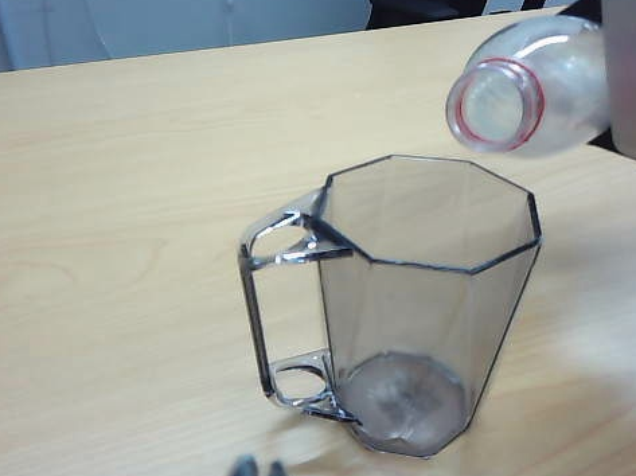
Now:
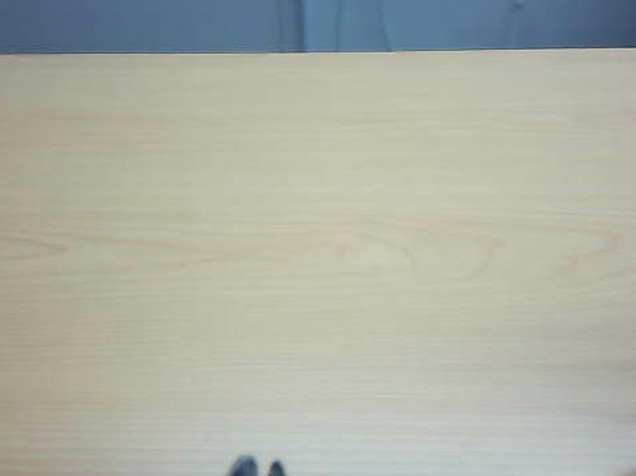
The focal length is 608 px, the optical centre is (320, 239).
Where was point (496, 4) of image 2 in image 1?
[208, 6]
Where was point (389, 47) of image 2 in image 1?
[110, 58]
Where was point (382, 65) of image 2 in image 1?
[57, 79]
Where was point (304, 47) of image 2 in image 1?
[11, 66]
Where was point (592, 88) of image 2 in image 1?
[262, 79]
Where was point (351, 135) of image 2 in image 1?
[15, 158]
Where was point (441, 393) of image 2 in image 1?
[93, 406]
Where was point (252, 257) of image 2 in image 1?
out of view
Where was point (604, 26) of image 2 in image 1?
[310, 18]
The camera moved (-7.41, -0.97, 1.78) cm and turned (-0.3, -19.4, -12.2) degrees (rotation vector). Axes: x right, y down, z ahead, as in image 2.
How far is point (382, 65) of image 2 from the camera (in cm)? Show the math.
Same point in image 1: (57, 79)
Lens distortion: small
With the camera's turn undone = (57, 79) rotated by (0.3, 19.4, 12.2) degrees = (312, 60)
Shift in x = 312 - 382 = -70 px
Pixels from centre = 312 - 320 = -8 px
Depth = (focal length * move right - pixels from centre * move ahead) / shift = (608 * (-7.41) - (-8) * 1.78) / (-70) = (-4505.28 - (-14.24)) / (-70) = -4491.04 / (-70) = 64.2 cm
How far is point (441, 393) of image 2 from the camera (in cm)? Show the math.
Same point in image 1: (93, 406)
Lens distortion: small
With the camera's turn undone = (93, 406) rotated by (0.3, 19.4, 12.2) degrees = (280, 364)
Shift in x = 280 - 441 = -161 px
Pixels from centre = 280 - 320 = -40 px
Depth = (focal length * move right - pixels from centre * move ahead) / shift = (608 * (-7.41) - (-40) * 1.78) / (-161) = (-4505.28 - (-71.2)) / (-161) = -4434.08 / (-161) = 27.5 cm
